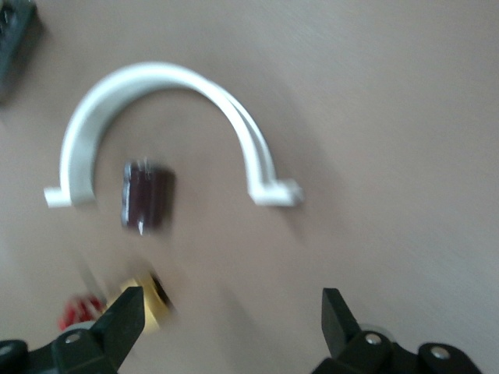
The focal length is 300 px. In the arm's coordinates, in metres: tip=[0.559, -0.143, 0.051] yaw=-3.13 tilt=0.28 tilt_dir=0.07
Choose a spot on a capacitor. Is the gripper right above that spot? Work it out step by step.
Capacitor: pixel (147, 194)
Where the gripper would land: (258, 268)
Offset right in the picture ~ -0.075 m
Offset up in the picture ~ 0.054 m
Picture right, in the arm's axes = (cos(yaw), sin(yaw)) = (cos(-3.13), sin(-3.13)) = (-1.000, -0.012)
Picture up, in the arm's axes = (-sin(yaw), cos(yaw)) = (0.012, -1.000)
Move = offset right * picture right + offset up * picture up = -0.075 * (-1.000, -0.012) + 0.054 * (0.012, -1.000) = (0.076, -0.053) m
New position = tip + move = (0.559, -0.143) + (0.076, -0.053) = (0.635, -0.196) m
Length of the move = sqrt(0.076**2 + (-0.053)**2) = 0.093 m
Lined up (within 0.02 m)? 0.093 >= 0.02, so no
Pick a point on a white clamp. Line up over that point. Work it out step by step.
White clamp: pixel (165, 75)
Where the gripper would land: (258, 268)
Offset right in the picture ~ -0.054 m
Offset up in the picture ~ 0.134 m
Picture right, in the arm's axes = (cos(yaw), sin(yaw)) = (cos(-3.13), sin(-3.13)) = (-1.000, -0.012)
Picture up, in the arm's axes = (-sin(yaw), cos(yaw)) = (0.012, -1.000)
Move = offset right * picture right + offset up * picture up = -0.054 * (-1.000, -0.012) + 0.134 * (0.012, -1.000) = (0.056, -0.133) m
New position = tip + move = (0.559, -0.143) + (0.056, -0.133) = (0.615, -0.276) m
Length of the move = sqrt(0.056**2 + (-0.133)**2) = 0.144 m
Lined up to begin with (within 0.02 m)? 0.144 >= 0.02, so no
